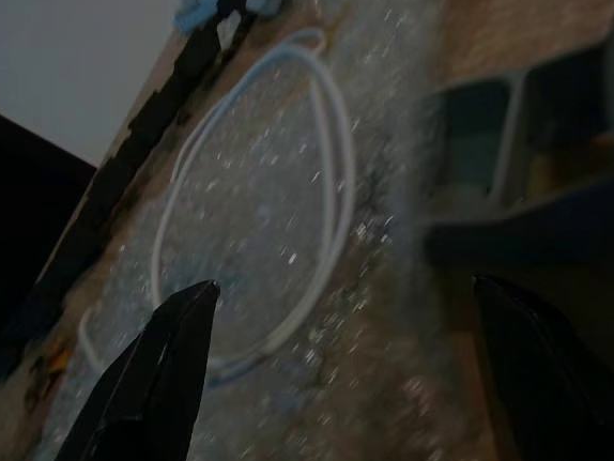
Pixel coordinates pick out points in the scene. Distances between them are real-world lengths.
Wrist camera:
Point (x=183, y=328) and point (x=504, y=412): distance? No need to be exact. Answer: I get 7 centimetres.
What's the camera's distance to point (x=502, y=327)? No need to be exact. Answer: Somewhere near 9 centimetres.
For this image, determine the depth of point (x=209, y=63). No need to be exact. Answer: Close to 35 centimetres.
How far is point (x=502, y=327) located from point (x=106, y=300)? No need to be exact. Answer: Somewhere around 25 centimetres.
